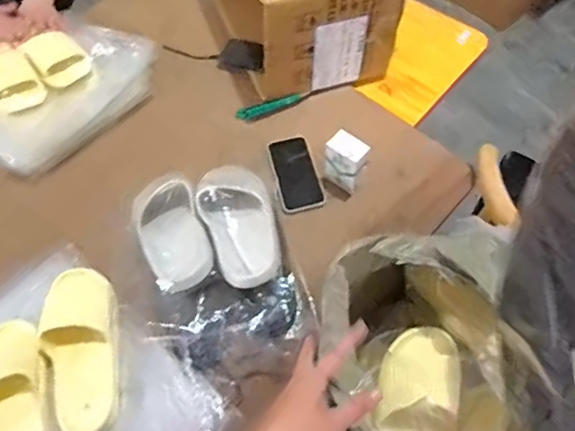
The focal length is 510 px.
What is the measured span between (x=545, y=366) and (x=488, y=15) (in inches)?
75.71

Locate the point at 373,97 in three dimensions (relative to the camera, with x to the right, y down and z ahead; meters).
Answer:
(0.183, -0.252, 1.052)

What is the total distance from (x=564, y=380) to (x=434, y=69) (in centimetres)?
92.7

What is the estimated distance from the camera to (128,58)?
103.1 centimetres

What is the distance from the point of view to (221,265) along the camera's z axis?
740 millimetres

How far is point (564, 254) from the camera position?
1.308ft

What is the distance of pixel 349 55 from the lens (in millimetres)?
962

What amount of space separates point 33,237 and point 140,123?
11.75 inches

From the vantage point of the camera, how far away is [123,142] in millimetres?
1057

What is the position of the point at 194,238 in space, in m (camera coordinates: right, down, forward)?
(-0.139, 0.033, 0.789)

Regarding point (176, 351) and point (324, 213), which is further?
point (324, 213)

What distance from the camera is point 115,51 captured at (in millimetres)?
1039

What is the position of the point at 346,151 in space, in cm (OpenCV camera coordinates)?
(10.0, -10.8, 84.6)

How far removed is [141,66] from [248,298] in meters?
0.56

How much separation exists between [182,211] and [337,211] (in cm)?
26.4

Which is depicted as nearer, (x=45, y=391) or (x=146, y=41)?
(x=45, y=391)

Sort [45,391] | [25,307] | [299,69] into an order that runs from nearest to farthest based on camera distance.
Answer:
1. [45,391]
2. [25,307]
3. [299,69]

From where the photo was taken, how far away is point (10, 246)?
3.305 feet

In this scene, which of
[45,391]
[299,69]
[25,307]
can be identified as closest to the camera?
[45,391]

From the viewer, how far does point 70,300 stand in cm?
77.6

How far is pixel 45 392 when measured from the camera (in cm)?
74.7

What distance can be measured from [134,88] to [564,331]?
2.838ft

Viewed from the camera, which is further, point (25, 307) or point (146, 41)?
point (146, 41)
